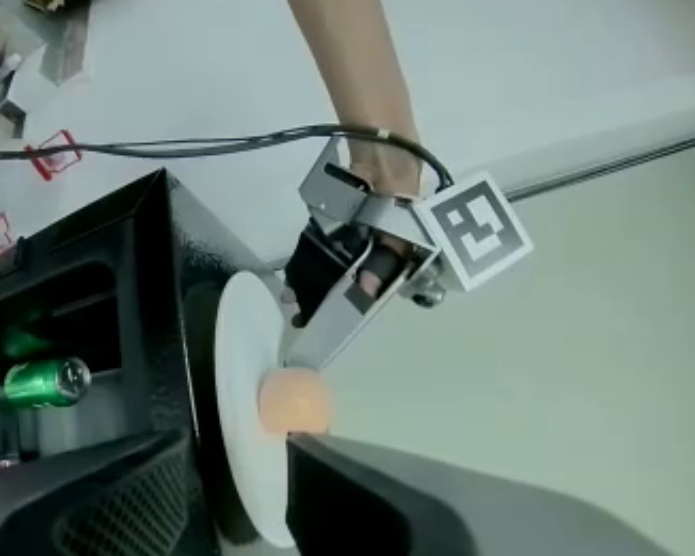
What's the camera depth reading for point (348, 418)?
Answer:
~0.744 meters
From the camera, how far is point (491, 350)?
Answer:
~0.762 meters
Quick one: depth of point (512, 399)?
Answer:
~0.743 meters
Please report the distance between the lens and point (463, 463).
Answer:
~0.721 meters
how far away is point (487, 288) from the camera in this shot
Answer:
~0.779 meters
